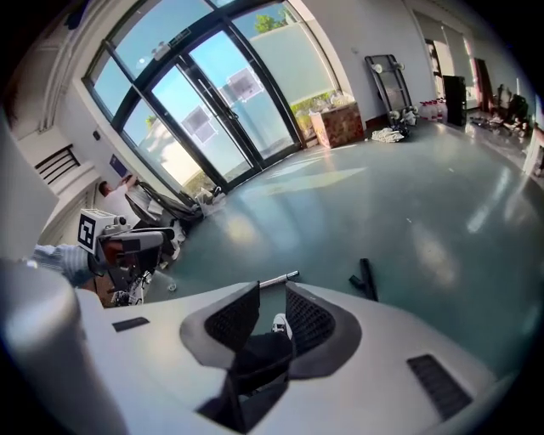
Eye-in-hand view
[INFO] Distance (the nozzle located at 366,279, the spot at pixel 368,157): 121.5 centimeters
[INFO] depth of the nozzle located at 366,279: 50.8 centimeters
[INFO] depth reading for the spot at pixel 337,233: 76.6 centimeters
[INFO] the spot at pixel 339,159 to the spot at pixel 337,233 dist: 100.7 centimeters
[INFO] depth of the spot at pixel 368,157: 106.4 centimeters
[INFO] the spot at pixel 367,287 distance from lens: 48.0 centimeters
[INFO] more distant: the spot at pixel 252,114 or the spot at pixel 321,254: The spot at pixel 252,114
